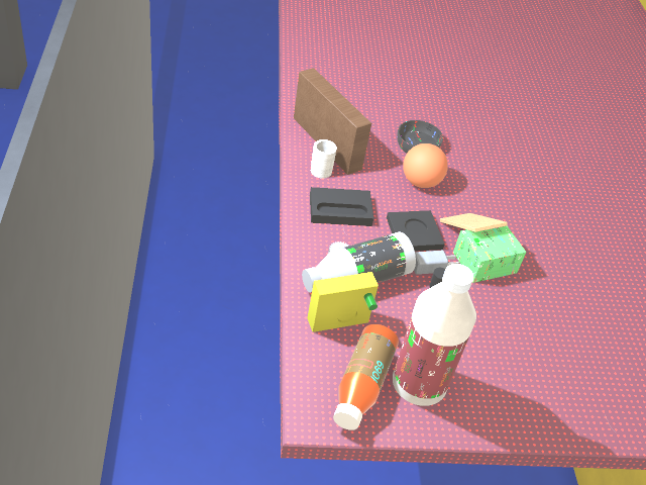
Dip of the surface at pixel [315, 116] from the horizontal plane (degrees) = 90
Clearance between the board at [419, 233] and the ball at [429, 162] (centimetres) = 4
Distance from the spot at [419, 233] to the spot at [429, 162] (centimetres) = 11
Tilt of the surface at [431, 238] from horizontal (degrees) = 1
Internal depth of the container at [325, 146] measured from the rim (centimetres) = 4
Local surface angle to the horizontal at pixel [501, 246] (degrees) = 0
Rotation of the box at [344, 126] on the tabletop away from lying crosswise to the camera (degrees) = 56
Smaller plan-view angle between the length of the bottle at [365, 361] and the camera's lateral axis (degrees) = 70
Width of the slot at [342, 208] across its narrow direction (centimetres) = 2
